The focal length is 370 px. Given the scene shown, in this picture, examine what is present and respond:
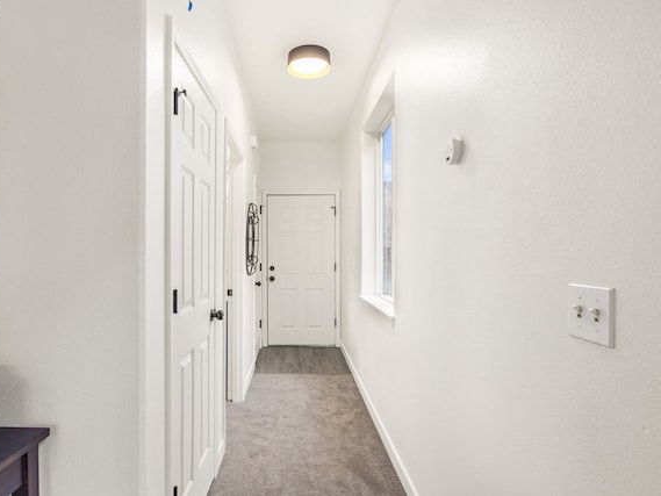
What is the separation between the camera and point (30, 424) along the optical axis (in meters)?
1.07

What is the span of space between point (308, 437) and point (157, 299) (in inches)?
66.7

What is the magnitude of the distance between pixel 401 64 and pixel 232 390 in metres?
2.59

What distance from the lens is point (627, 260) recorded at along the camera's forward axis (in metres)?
0.67

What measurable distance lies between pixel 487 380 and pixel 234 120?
7.55 feet

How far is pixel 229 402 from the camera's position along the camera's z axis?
293 centimetres

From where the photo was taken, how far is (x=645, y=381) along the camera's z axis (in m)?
0.63

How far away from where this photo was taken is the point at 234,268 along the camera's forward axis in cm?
294

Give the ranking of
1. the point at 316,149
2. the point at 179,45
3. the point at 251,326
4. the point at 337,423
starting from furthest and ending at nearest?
the point at 316,149 > the point at 251,326 > the point at 337,423 > the point at 179,45

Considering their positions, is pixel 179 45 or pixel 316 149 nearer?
pixel 179 45

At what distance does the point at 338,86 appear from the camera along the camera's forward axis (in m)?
3.26

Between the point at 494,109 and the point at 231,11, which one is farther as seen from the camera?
the point at 231,11

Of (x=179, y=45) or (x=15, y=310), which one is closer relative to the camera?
(x=15, y=310)

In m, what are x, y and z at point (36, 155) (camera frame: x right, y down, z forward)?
(-0.88, -0.28, 1.08)

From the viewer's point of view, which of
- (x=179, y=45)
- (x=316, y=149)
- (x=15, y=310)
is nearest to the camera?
(x=15, y=310)

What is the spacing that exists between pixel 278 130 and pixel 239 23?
78.8 inches

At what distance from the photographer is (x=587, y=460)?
2.46ft

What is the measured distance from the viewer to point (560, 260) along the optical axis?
2.69 ft

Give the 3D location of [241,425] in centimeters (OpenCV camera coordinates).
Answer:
(-63, 124, 258)

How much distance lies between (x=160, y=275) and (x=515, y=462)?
3.78 feet

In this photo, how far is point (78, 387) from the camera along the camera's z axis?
1081mm

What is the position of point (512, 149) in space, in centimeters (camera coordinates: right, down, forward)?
(48, -26, 100)

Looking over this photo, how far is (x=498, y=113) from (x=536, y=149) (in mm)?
213
